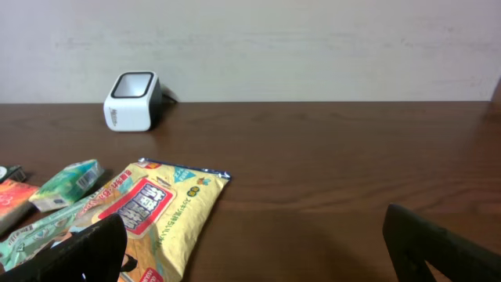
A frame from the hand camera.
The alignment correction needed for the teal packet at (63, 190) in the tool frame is 22.5 cm left and 11.1 cm down.
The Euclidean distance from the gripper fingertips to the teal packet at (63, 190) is 30.8 cm.
